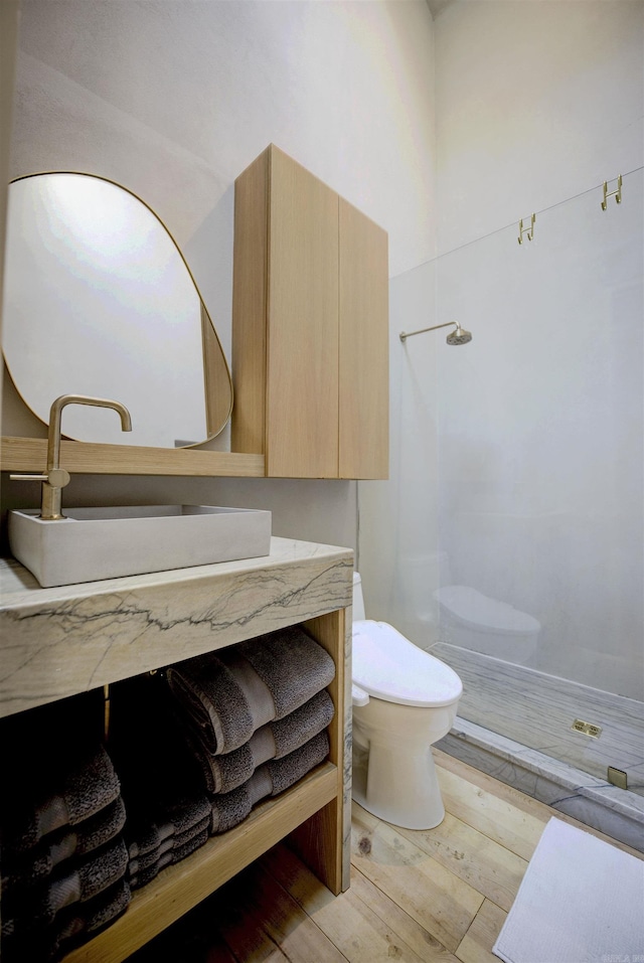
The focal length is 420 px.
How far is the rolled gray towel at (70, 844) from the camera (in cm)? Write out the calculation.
Opposite edges: (2, 881), (126, 816)
Physical size ~ 20.0 cm
Size in pixels = sqrt((126 - 2)**2 + (881 - 816)**2) = 140 px
Depth = focal length * physical size / size in pixels = 420 * 20.0 / 140 = 60.0 cm
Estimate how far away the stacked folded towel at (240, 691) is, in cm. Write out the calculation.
Opposite edges: (191, 718), (316, 641)
Physical size ~ 29.4 cm
Size in pixels = sqrt((316 - 191)**2 + (718 - 641)**2) = 147 px
Depth = focal length * physical size / size in pixels = 420 * 29.4 / 147 = 84.0 cm
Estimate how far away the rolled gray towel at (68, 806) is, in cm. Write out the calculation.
Opposite edges: (10, 850), (114, 766)
Physical size ~ 19.2 cm
Size in pixels = sqrt((114 - 10)**2 + (850 - 766)**2) = 134 px
Depth = focal length * physical size / size in pixels = 420 * 19.2 / 134 = 60.2 cm
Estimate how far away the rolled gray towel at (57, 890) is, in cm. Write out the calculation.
Opposite edges: (3, 928), (128, 855)
Physical size ~ 20.6 cm
Size in pixels = sqrt((128 - 3)**2 + (928 - 855)**2) = 145 px
Depth = focal length * physical size / size in pixels = 420 * 20.6 / 145 = 59.7 cm
